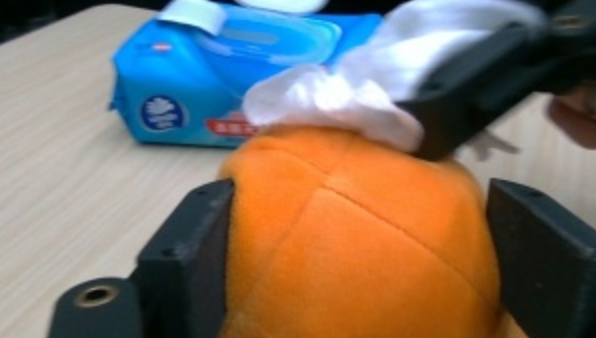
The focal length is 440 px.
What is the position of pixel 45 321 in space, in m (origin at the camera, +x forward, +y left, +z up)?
(0.223, 0.127, -0.077)

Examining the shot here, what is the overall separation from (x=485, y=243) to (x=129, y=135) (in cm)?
31.2

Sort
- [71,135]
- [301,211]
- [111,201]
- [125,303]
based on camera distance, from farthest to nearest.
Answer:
[71,135] → [111,201] → [301,211] → [125,303]

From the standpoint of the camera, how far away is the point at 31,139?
34.9cm

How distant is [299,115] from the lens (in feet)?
0.312

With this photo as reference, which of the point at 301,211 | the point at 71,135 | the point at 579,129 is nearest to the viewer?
the point at 301,211

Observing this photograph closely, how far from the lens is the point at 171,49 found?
0.304 m

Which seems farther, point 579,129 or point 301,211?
point 579,129

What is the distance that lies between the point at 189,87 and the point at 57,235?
12.3 centimetres

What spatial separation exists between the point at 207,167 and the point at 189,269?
0.251 meters

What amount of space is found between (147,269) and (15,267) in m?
0.232

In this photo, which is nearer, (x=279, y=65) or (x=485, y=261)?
(x=485, y=261)

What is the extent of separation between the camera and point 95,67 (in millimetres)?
441

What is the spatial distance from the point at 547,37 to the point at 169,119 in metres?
0.258

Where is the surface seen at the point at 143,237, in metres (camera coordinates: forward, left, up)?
(0.265, 0.093, -0.041)

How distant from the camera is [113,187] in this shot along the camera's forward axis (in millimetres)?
301

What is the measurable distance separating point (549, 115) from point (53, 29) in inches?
21.18

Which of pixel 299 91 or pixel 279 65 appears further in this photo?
pixel 279 65

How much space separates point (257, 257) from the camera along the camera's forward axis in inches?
3.36

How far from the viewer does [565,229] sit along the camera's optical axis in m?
0.071

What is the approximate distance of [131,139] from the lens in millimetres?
345

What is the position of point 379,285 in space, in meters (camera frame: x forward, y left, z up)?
(0.080, -0.015, -0.022)

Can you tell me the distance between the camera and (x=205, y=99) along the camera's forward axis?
0.298 meters
